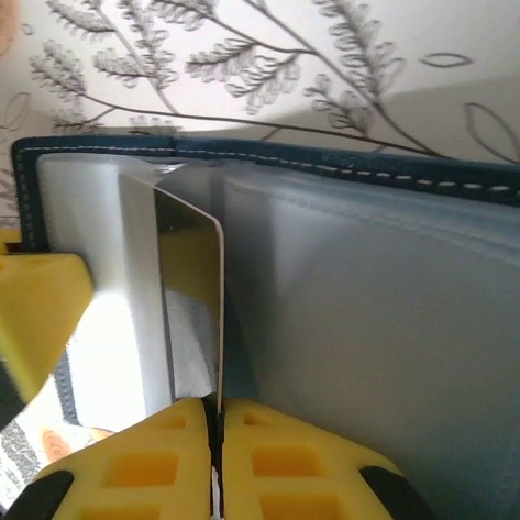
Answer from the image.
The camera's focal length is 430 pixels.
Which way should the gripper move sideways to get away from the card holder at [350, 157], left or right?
left
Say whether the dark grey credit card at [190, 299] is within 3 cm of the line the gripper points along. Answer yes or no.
yes
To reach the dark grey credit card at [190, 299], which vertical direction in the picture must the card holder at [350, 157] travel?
down
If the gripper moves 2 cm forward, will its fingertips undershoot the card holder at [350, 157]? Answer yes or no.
no
